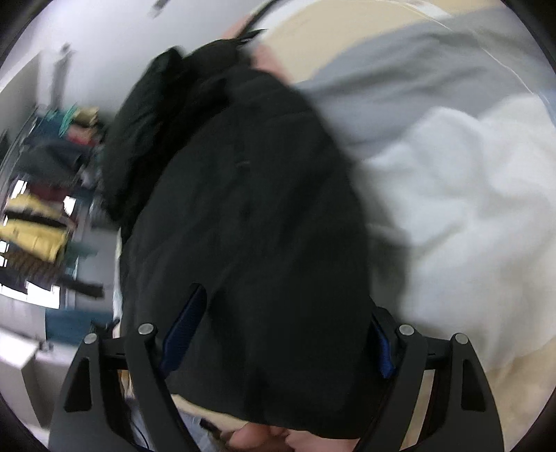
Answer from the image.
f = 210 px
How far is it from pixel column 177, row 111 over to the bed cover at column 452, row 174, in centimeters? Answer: 32.6 cm.
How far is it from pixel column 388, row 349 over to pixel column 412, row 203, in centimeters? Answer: 7.4 cm.
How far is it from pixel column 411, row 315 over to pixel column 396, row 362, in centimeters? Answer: 3.6 cm.
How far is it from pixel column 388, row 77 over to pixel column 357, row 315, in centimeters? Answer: 17.2 cm.
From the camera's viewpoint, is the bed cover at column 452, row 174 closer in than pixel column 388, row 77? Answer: Yes.
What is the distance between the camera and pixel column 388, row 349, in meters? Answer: 0.067 m.
